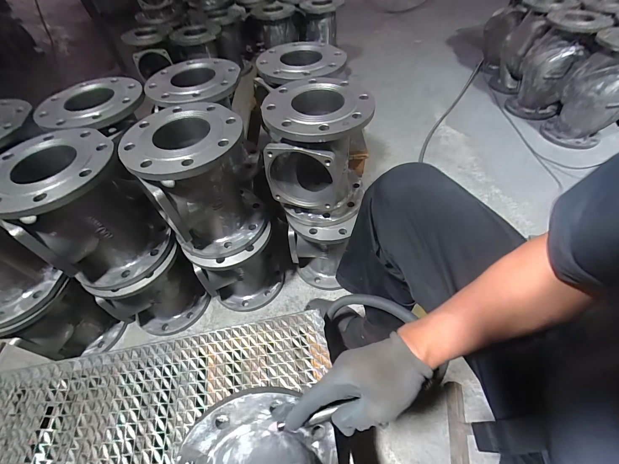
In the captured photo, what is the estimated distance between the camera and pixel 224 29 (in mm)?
1369

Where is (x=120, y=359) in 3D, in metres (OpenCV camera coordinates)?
(-0.376, 0.253, 0.576)

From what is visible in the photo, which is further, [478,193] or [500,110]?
[500,110]

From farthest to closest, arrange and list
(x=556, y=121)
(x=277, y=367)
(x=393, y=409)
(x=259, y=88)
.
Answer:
(x=556, y=121), (x=259, y=88), (x=277, y=367), (x=393, y=409)

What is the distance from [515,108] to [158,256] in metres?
1.648

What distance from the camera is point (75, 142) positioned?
1.721ft

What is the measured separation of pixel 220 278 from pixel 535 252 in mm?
649

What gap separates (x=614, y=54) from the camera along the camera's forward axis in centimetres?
99.1

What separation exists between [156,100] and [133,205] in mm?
234

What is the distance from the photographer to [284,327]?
597 mm

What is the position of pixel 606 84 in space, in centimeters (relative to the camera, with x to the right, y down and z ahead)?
(103.6, -51.4, 100.9)

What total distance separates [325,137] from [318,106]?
12.8 centimetres

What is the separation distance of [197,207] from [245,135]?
989 millimetres

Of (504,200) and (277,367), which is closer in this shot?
(277,367)

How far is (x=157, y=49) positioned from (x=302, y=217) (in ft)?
3.750

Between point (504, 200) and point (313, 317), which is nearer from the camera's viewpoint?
point (313, 317)

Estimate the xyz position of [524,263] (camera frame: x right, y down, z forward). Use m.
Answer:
(0.244, 0.036, 0.329)

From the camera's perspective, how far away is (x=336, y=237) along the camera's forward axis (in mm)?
673

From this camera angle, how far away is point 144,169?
0.463m

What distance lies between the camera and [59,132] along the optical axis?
0.551m

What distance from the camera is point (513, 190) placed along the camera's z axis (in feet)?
3.491

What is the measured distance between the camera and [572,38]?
1.134 metres

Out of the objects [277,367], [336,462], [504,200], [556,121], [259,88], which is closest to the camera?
[336,462]
